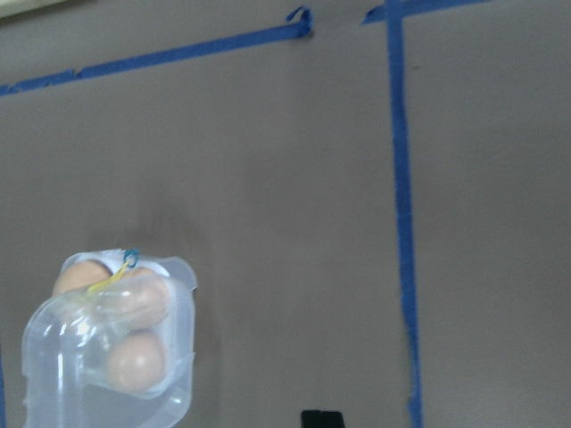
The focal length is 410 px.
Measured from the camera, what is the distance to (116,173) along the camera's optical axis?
0.343 meters

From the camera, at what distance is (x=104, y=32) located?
1.110 feet

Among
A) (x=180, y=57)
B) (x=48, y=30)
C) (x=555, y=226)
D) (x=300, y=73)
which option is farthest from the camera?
(x=48, y=30)

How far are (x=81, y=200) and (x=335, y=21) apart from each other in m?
0.254

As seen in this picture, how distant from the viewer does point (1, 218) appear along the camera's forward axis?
1.287ft

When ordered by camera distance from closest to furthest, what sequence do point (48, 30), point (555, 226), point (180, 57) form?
point (555, 226), point (180, 57), point (48, 30)

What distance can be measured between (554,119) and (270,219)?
18.8cm

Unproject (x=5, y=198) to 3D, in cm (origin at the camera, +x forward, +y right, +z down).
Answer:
(38.8, -26.5, -1.3)

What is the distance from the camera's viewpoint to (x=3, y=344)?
1.321 ft

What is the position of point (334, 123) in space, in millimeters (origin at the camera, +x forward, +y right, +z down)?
(281, 32, -61)

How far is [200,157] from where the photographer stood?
316mm

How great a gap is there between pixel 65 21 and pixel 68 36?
0.041 feet

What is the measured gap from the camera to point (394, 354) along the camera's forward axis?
276 millimetres

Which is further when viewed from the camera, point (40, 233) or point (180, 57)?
point (40, 233)

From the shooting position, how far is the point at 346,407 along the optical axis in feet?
0.948

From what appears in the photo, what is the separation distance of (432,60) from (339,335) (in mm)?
192

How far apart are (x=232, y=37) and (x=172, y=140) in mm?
90

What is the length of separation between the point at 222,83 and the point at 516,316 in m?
0.253

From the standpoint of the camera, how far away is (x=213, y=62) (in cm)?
30.8

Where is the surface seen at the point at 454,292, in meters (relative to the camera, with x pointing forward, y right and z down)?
(0.264, 0.107, 0.051)

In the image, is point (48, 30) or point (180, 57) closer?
point (180, 57)

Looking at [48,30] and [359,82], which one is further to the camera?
[48,30]

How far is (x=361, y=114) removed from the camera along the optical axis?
0.899 ft
